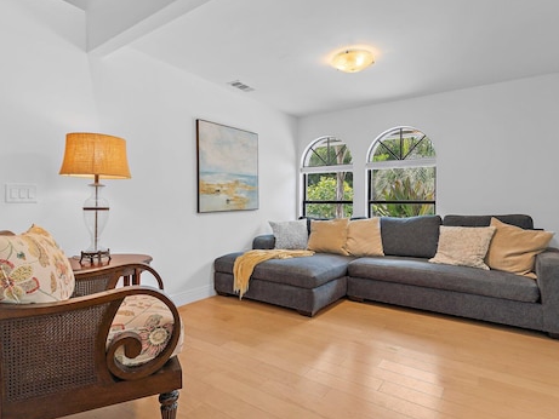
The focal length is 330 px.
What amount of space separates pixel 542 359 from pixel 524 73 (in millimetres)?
2856

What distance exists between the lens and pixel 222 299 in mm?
3622

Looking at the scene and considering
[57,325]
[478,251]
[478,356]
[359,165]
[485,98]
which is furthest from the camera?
[359,165]

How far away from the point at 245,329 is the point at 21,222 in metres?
1.82

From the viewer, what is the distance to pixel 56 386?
1337mm

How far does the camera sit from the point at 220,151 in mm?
3835

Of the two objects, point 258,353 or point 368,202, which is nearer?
point 258,353

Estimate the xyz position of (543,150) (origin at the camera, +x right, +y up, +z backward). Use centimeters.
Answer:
(287, 64, -349)

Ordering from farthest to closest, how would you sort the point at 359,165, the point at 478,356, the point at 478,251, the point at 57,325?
the point at 359,165, the point at 478,251, the point at 478,356, the point at 57,325

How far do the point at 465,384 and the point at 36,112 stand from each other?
3.34 meters

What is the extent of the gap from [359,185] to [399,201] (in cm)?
59

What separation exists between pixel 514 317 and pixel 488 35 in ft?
7.60

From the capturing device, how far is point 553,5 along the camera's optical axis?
87.1 inches

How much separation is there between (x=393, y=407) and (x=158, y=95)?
10.4ft

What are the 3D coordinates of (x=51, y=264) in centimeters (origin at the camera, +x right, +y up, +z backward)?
(-101, -24, -150)

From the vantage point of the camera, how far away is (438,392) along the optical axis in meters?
1.82

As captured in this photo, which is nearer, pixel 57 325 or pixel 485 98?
pixel 57 325

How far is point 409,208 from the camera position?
4458mm

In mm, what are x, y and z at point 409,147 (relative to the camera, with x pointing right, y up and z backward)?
(1766, 848, -4417)

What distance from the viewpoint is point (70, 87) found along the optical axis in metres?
2.59

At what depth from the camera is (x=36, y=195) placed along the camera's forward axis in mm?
2427

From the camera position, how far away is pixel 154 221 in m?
3.20
